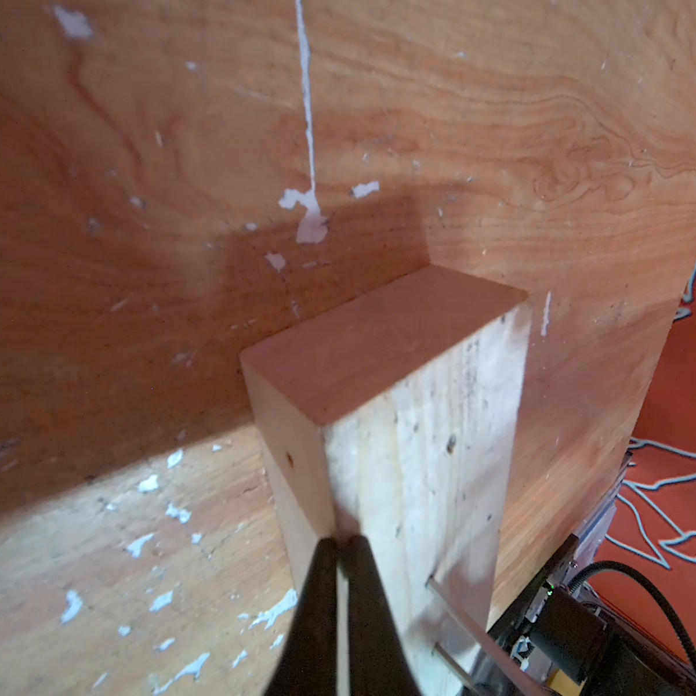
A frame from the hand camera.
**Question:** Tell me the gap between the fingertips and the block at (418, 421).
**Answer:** about 36 mm

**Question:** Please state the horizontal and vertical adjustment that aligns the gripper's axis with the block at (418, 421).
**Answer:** right by 18 mm / up by 27 mm

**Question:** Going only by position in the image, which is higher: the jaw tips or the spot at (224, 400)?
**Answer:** the spot at (224, 400)

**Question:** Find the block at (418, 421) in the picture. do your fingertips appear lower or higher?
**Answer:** lower

